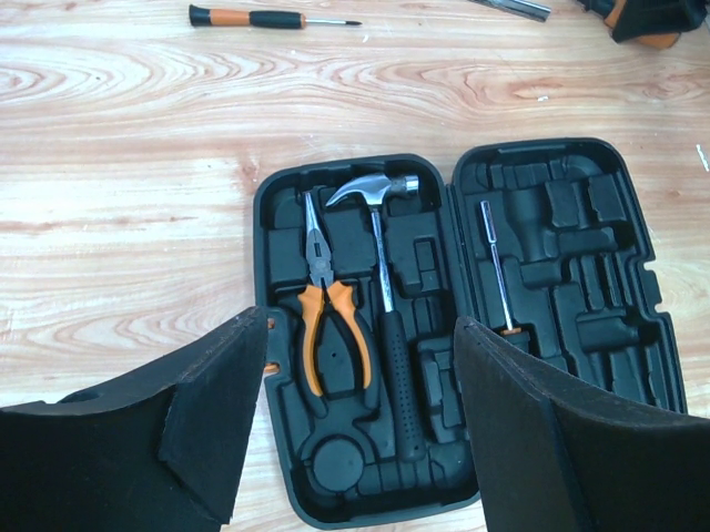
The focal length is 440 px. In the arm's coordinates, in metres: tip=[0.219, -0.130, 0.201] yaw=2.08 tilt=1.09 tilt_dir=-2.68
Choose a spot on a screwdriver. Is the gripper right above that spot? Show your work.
Screwdriver: pixel (201, 17)
Spot straight below the gripper: (339, 345)
Offset right in the picture: about -0.125 m
Offset up in the picture: about 0.263 m
Picture right, in the arm's axes = (cos(yaw), sin(yaw)) = (cos(2.08), sin(2.08)) = (-0.487, 0.873)
Picture up, in the arm's axes = (-sin(yaw), cos(yaw)) = (-0.873, -0.487)
Move = offset right * picture right + offset up * picture up = -0.125 * (-0.487, 0.873) + 0.263 * (-0.873, -0.487) = (-0.169, -0.237) m
Goal = tip + move = (0.219, -0.130) + (-0.169, -0.237) = (0.050, -0.367) m
Length of the move = sqrt((-0.169)^2 + (-0.237)^2) = 0.291 m
Lined up (within 0.02 m)? 0.291 >= 0.02, so no
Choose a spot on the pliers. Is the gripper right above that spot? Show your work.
Pliers: pixel (312, 298)
Spot straight below the gripper: (339, 345)
Offset right in the picture: about -0.021 m
Offset up in the picture: about 0.032 m
Picture right, in the arm's axes = (cos(yaw), sin(yaw)) = (cos(2.08), sin(2.08)) = (-0.487, 0.873)
Picture up, in the arm's axes = (-sin(yaw), cos(yaw)) = (-0.873, -0.487)
Move = offset right * picture right + offset up * picture up = -0.021 * (-0.487, 0.873) + 0.032 * (-0.873, -0.487) = (-0.018, -0.034) m
Goal = tip + move = (0.219, -0.130) + (-0.018, -0.034) = (0.201, -0.164) m
Length of the move = sqrt((-0.018)^2 + (-0.034)^2) = 0.038 m
Lined up (within 0.02 m)? 0.038 >= 0.02, so no
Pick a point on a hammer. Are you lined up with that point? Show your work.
Hammer: pixel (375, 187)
Spot straight below the gripper: (339, 345)
Offset right in the picture: about 0.022 m
Offset up in the picture: about 0.119 m
Picture right, in the arm's axes = (cos(yaw), sin(yaw)) = (cos(2.08), sin(2.08)) = (-0.487, 0.873)
Picture up, in the arm's axes = (-sin(yaw), cos(yaw)) = (-0.873, -0.487)
Move = offset right * picture right + offset up * picture up = 0.022 * (-0.487, 0.873) + 0.119 * (-0.873, -0.487) = (-0.115, -0.039) m
Goal = tip + move = (0.219, -0.130) + (-0.115, -0.039) = (0.104, -0.169) m
Length of the move = sqrt((-0.115)^2 + (-0.039)^2) = 0.121 m
Lined up (within 0.02 m)? 0.121 >= 0.02, so no
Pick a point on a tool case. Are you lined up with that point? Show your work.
Tool case: pixel (575, 249)
Spot straight below the gripper: (339, 345)
Offset right in the picture: about 0.188 m
Offset up in the picture: about 0.083 m
Picture right, in the arm's axes = (cos(yaw), sin(yaw)) = (cos(2.08), sin(2.08)) = (-0.487, 0.873)
Picture up, in the arm's axes = (-sin(yaw), cos(yaw)) = (-0.873, -0.487)
Move = offset right * picture right + offset up * picture up = 0.188 * (-0.487, 0.873) + 0.083 * (-0.873, -0.487) = (-0.164, 0.124) m
Goal = tip + move = (0.219, -0.130) + (-0.164, 0.124) = (0.055, -0.006) m
Length of the move = sqrt((-0.164)^2 + 0.124^2) = 0.206 m
Lined up (within 0.02 m)? 0.206 >= 0.02, so no
